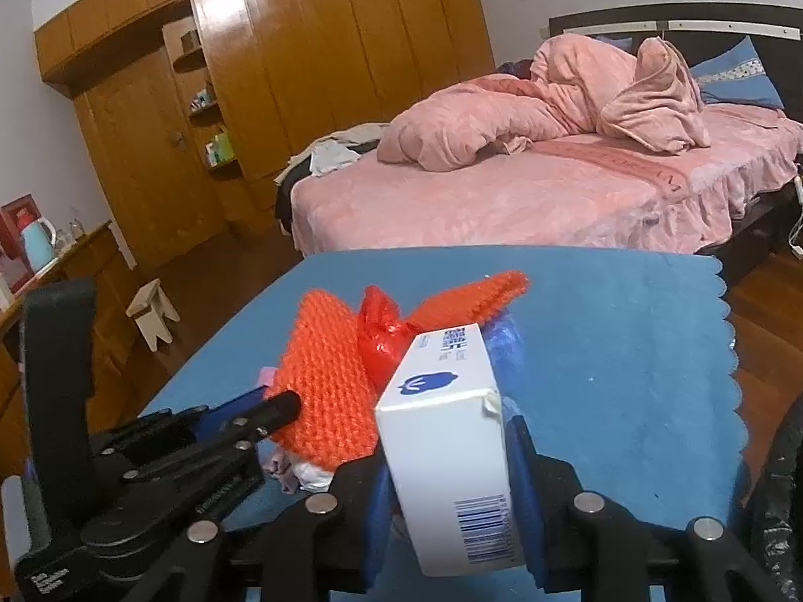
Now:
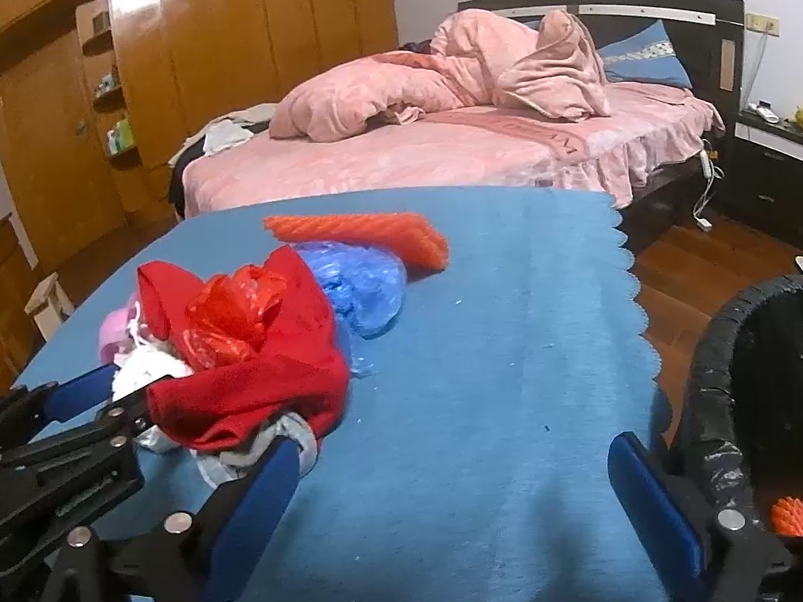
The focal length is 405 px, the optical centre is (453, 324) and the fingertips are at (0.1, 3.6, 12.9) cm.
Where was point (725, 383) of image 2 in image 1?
[791, 470]
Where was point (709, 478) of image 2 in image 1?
[765, 546]
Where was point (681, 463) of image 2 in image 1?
[749, 530]
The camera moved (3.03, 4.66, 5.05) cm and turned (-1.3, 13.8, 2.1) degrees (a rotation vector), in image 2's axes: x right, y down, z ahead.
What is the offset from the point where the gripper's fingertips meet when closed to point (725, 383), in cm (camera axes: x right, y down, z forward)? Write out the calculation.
Match in image 1: (791, 470)
Lens distortion: too large to triangulate
Depth by eye ≈ 15.3 cm
Right of the camera ≈ 12.5 cm
Down from the camera ≈ 2.7 cm
From the fingertips = (right, down, depth) - fingertips = (12.5, 2.7, 15.3) - (0.1, 3.6, 12.9) = (12.4, -0.9, 2.4) cm
Between the fingers? no
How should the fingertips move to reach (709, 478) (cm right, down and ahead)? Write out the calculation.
Match in image 1: (765, 546)
Lens distortion: too large to triangulate
Depth by eye ≈ 12.1 cm
Right of the camera ≈ 9.6 cm
Down from the camera ≈ 5.8 cm
From the fingertips = (right, down, depth) - fingertips = (9.6, 5.8, 12.1) - (0.1, 3.6, 12.9) = (9.5, 2.2, -0.8) cm
Between the fingers? no
